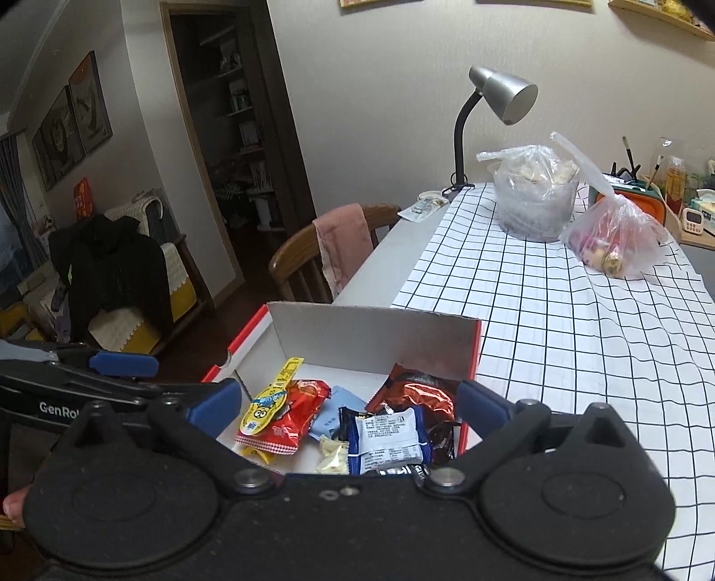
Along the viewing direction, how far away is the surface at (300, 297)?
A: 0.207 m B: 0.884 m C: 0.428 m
B
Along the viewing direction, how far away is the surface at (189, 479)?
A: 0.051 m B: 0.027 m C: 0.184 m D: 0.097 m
A
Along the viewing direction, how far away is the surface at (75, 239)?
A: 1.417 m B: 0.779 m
A
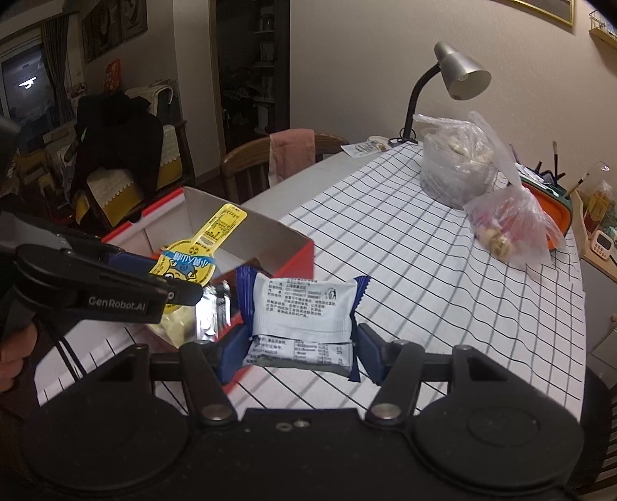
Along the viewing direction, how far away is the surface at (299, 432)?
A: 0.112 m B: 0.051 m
B
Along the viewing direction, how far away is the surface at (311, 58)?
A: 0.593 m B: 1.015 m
B
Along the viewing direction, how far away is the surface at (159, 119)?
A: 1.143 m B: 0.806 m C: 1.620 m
C
